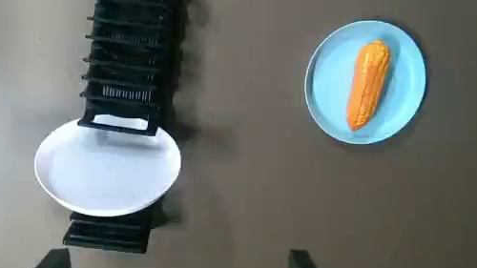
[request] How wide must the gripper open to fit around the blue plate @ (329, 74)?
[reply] approx. 18.2 centimeters
